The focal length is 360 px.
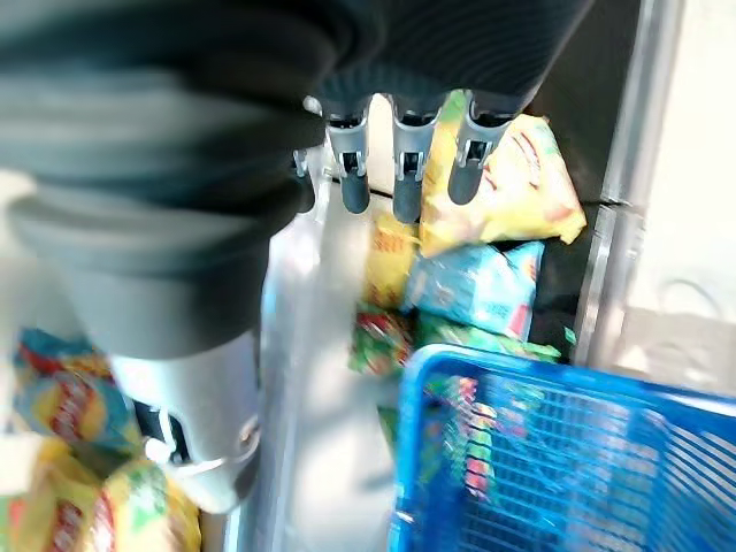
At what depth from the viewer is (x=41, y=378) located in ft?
1.206

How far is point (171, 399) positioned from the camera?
70mm

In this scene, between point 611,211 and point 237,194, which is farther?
point 611,211

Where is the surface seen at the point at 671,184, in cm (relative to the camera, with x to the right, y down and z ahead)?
(42.9, -14.6, 48.6)

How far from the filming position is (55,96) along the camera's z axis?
42 mm

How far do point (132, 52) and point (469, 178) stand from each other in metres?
0.168

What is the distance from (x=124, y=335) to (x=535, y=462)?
1.688 ft

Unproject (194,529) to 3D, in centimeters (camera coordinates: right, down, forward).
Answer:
(-14.4, 21.9, 33.7)

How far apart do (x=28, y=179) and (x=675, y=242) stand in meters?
0.766

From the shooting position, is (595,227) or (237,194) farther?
(595,227)

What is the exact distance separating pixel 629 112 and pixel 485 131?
0.507 metres

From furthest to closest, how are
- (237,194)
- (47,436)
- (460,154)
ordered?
(47,436) > (460,154) > (237,194)

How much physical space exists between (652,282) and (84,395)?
68.4 centimetres

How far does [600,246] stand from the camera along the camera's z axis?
1.593 ft

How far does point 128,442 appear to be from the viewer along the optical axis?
1.248 feet

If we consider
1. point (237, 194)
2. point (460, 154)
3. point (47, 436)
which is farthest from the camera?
point (47, 436)

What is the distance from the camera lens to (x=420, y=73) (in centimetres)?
7.5

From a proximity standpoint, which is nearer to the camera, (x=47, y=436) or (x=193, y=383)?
(x=193, y=383)

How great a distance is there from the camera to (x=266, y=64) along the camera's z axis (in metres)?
0.050

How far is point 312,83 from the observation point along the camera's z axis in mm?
59

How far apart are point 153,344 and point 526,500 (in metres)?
0.528

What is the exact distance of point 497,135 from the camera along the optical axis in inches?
5.73

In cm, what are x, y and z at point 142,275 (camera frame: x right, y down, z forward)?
(-3.2, -0.3, 5.5)
